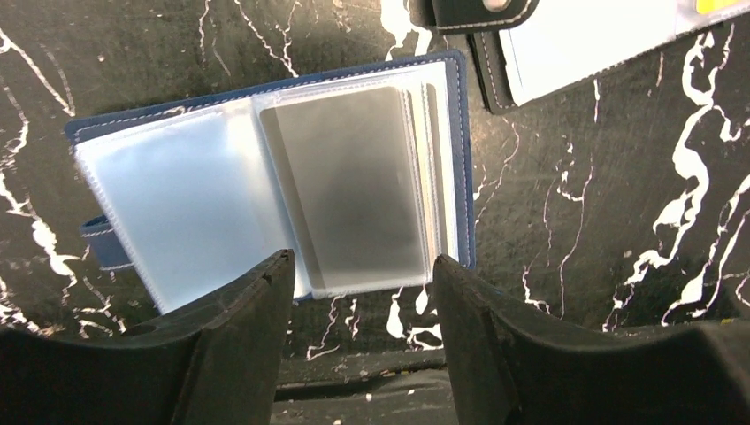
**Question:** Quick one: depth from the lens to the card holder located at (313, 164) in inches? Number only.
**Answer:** 6.0

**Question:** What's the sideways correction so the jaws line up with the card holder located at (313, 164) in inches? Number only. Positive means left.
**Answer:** 0.8

